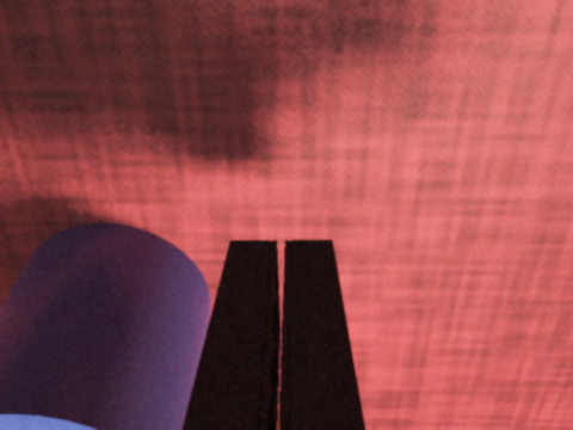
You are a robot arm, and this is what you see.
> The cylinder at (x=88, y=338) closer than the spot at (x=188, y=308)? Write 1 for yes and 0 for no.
1
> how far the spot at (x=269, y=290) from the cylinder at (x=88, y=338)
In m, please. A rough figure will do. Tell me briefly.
roughly 0.05 meters
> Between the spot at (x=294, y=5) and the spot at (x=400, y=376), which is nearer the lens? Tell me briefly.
That's the spot at (x=294, y=5).
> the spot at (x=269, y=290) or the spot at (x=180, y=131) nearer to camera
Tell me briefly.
The spot at (x=269, y=290) is nearer.
